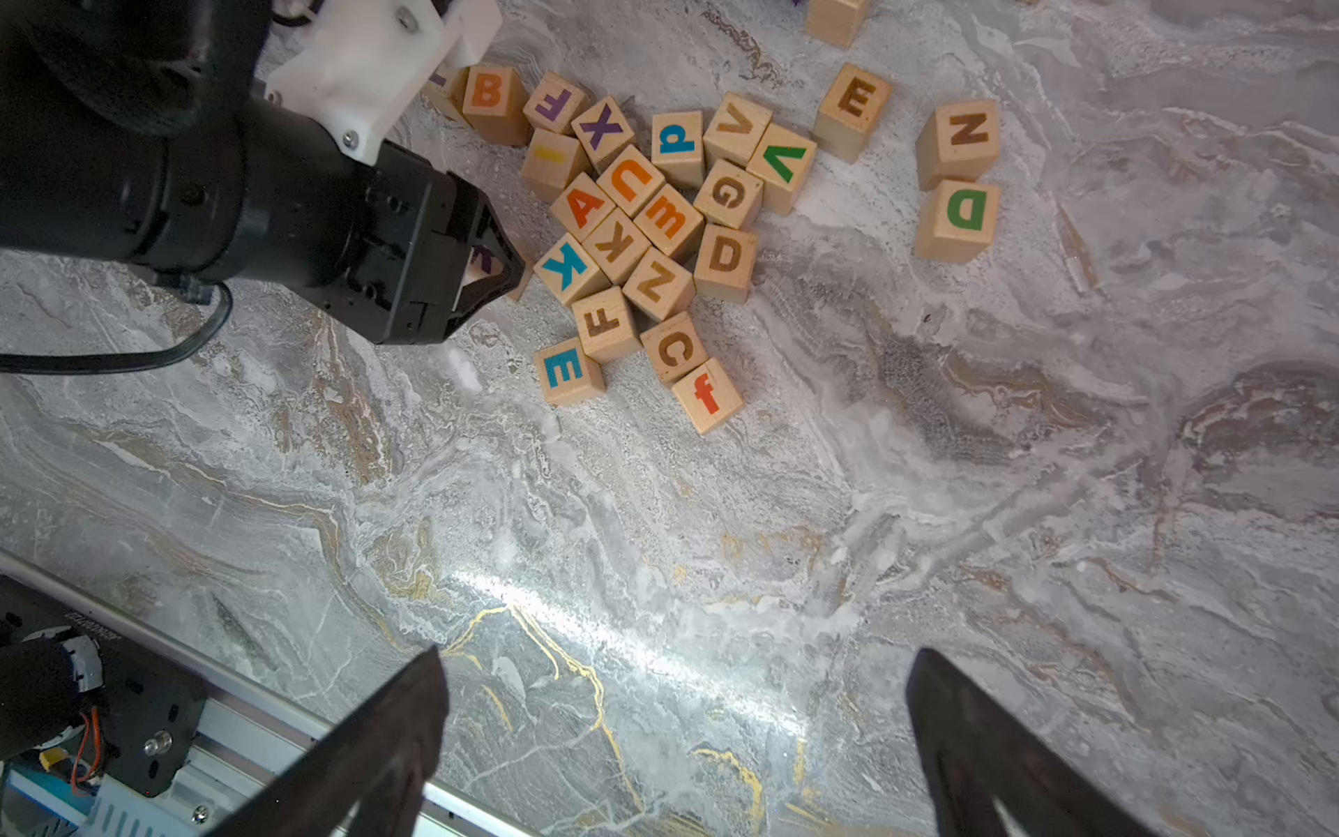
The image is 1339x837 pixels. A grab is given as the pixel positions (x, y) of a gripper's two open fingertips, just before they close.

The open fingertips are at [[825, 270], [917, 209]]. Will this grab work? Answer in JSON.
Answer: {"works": false, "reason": "finger_hits_object"}

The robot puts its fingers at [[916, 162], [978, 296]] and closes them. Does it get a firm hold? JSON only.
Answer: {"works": false, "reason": "blocked"}

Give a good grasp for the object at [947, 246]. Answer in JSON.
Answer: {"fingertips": [[899, 225], [996, 238]]}

